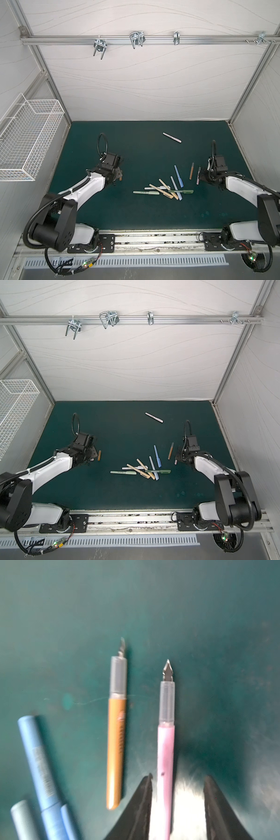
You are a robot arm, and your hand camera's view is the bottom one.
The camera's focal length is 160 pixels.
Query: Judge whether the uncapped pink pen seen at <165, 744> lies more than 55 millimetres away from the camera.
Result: Yes
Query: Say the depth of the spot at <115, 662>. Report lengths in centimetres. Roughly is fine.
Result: Around 13 centimetres
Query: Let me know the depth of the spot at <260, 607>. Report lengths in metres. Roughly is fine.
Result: Around 0.09 metres
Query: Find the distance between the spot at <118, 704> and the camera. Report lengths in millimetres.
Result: Around 129 millimetres
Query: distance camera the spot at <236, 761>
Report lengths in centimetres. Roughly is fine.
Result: Around 10 centimetres
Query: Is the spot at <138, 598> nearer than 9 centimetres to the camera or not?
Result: No
